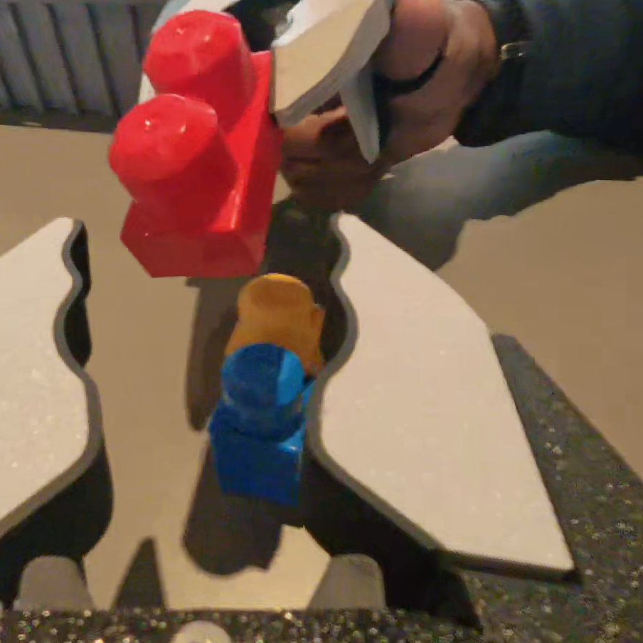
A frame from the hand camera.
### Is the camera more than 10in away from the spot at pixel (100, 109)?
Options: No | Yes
Yes

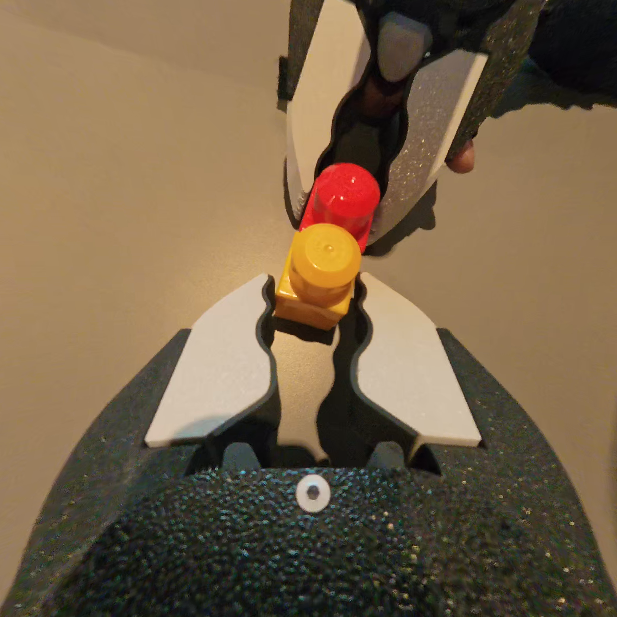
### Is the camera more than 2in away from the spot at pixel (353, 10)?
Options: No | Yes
Yes

